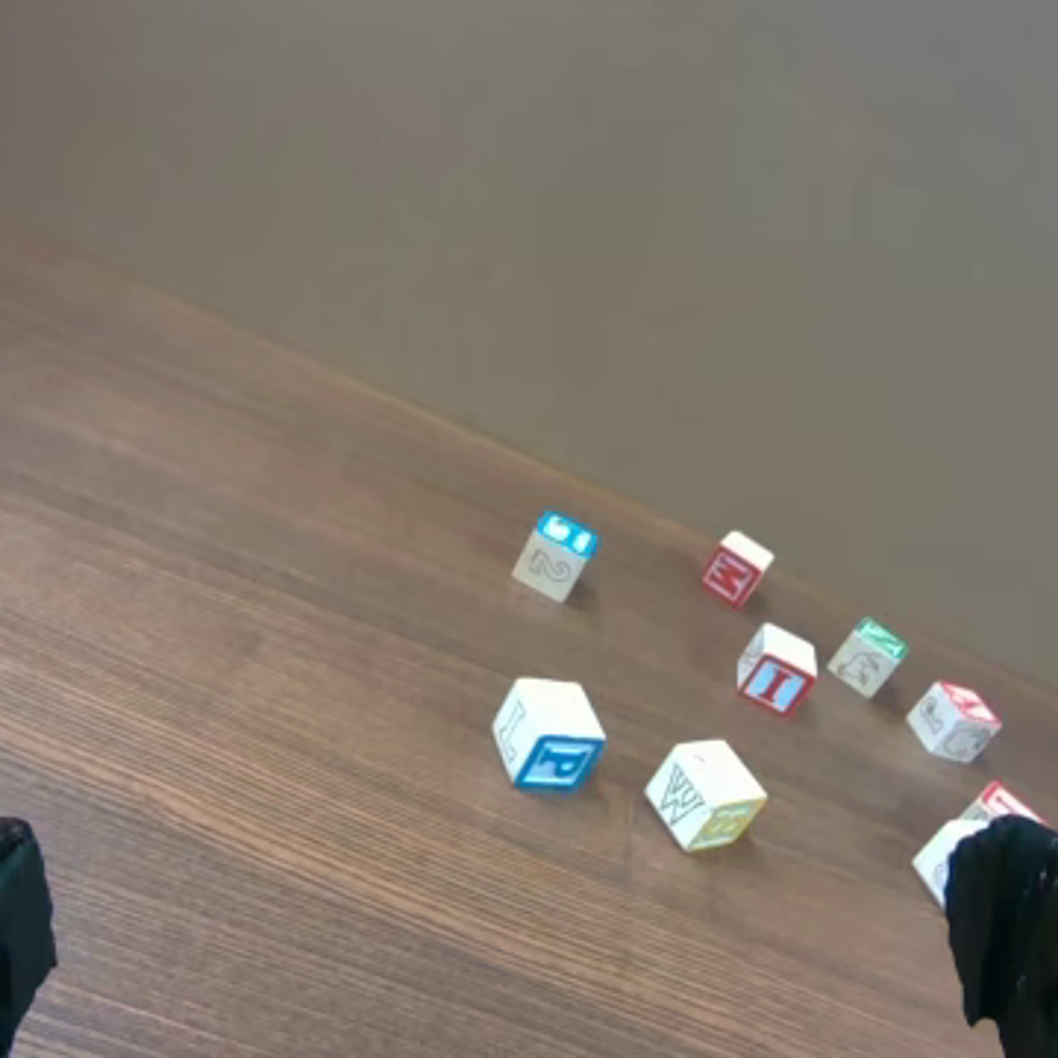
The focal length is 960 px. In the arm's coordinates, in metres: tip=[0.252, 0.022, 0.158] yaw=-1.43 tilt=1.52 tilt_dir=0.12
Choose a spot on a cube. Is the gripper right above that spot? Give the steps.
Cube: at (706, 794)
Going straight down, the gripper lands: below the image
Error right in the image ≈ 0.143 m
Error up in the image ≈ 0.203 m
Image right, in the arm's axes = (cos(yaw), sin(yaw)) = (cos(-1.43), sin(-1.43)) = (0.140, -0.990)
Image up, in the arm's axes = (-sin(yaw), cos(yaw)) = (0.990, 0.140)
Move = error right × image right + error up × image up = 0.143 × (0.140, -0.990) + 0.203 × (0.990, 0.140) = (0.221, -0.113) m
Target = tip + move = (0.252, 0.022) + (0.221, -0.113) = (0.473, -0.091) m
Distance to move = √(0.221² + (-0.113)²) = 0.248 m
Lined up (within 0.02 m)? 0.248 ≥ 0.02, so no
